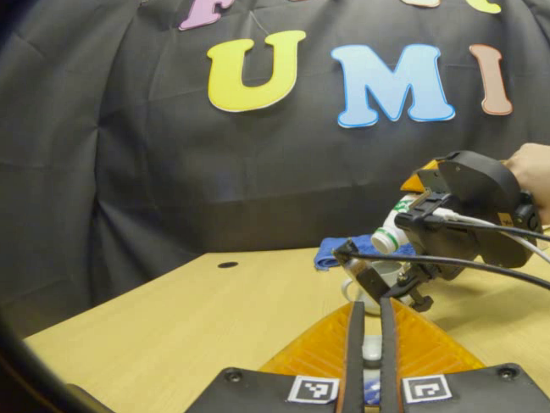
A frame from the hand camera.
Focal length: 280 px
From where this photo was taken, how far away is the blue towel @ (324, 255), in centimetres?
59.7 centimetres
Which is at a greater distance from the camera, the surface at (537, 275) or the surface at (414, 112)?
the surface at (414, 112)
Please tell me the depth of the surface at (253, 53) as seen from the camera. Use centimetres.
77.1 centimetres
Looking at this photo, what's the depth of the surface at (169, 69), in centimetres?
82.3 centimetres
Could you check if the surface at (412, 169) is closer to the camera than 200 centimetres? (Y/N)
Y
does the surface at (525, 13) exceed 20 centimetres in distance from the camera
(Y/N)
Y
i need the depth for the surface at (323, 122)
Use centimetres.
73.4 centimetres
